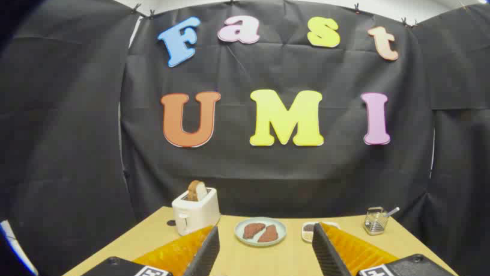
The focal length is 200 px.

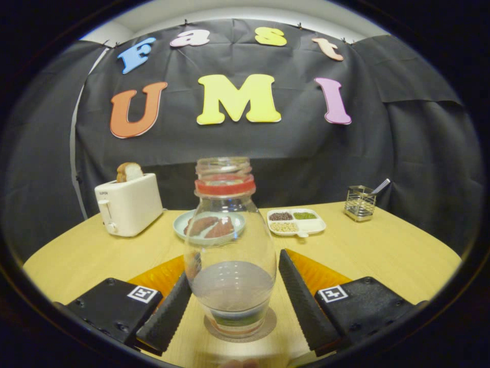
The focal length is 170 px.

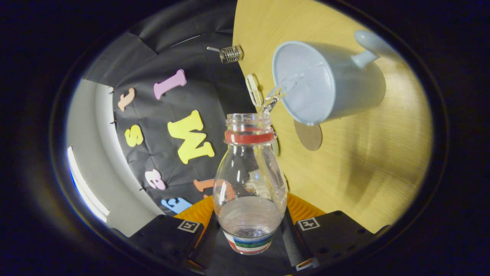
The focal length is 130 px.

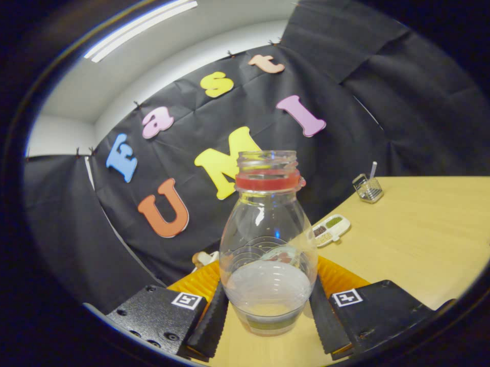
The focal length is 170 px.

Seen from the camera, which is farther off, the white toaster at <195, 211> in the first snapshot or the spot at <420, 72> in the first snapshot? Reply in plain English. The spot at <420, 72> in the first snapshot is deeper.
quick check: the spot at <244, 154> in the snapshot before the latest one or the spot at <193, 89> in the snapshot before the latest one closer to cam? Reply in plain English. The nearer one is the spot at <244, 154> in the snapshot before the latest one.
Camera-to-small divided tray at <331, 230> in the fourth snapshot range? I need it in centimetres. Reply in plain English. Somewhere near 48.2 cm.
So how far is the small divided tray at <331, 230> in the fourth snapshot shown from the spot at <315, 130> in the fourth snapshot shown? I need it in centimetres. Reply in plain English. Straight line: 59.4 cm.
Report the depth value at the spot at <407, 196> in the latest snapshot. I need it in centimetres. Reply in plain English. Approximately 32.6 cm.
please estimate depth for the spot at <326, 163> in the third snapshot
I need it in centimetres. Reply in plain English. Looks like 21.0 cm.
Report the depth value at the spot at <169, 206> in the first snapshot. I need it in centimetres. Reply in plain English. Roughly 96.7 cm from the viewpoint.
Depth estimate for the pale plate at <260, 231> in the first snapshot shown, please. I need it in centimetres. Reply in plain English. Roughly 66.4 cm.
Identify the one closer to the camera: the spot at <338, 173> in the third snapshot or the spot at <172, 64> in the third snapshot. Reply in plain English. That would be the spot at <338, 173> in the third snapshot.
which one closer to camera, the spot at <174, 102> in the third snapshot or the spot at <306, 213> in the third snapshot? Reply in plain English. Closer: the spot at <306, 213> in the third snapshot
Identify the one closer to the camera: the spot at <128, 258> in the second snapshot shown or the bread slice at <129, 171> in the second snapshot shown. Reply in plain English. The closer one is the spot at <128, 258> in the second snapshot shown.
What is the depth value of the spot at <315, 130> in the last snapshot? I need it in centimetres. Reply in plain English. Its depth is about 78.7 cm.
